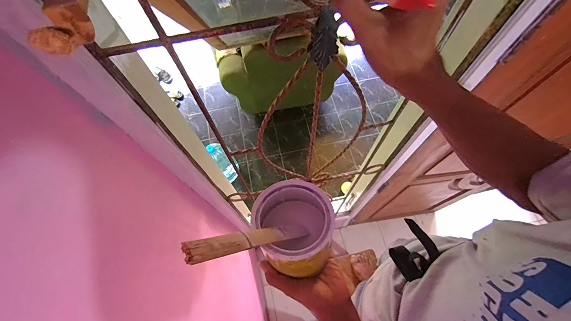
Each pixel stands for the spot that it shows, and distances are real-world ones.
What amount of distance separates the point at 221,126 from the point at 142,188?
2082 millimetres

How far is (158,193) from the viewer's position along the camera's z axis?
0.58 m

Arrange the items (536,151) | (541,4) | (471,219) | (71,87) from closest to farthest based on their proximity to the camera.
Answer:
(536,151), (71,87), (541,4), (471,219)

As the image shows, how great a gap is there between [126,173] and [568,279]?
0.56m

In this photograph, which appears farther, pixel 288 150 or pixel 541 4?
pixel 288 150

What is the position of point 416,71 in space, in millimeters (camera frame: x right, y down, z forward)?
(112, -76, 232)

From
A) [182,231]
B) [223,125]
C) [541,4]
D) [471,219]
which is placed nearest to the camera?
[541,4]

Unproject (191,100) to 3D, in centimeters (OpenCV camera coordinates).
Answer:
(-92.9, -59.8, 269.4)

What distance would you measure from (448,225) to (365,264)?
1.22 meters

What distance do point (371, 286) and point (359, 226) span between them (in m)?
1.69

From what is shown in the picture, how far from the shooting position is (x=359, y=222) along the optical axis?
215.3 centimetres

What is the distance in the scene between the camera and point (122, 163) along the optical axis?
0.46 meters

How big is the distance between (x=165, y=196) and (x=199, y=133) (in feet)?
6.70

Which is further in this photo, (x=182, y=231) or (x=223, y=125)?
(x=223, y=125)

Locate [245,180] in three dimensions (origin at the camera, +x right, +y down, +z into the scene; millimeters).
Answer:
(-338, 168, 2315)

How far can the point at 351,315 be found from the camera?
0.39 m

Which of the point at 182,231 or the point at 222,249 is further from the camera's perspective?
the point at 182,231

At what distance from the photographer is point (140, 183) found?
51.1 cm

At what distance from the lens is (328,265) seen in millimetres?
424

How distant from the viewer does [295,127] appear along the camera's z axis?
2.32 meters

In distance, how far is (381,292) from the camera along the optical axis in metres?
0.47

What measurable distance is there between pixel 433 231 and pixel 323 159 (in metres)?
1.07

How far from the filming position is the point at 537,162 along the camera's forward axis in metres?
0.30
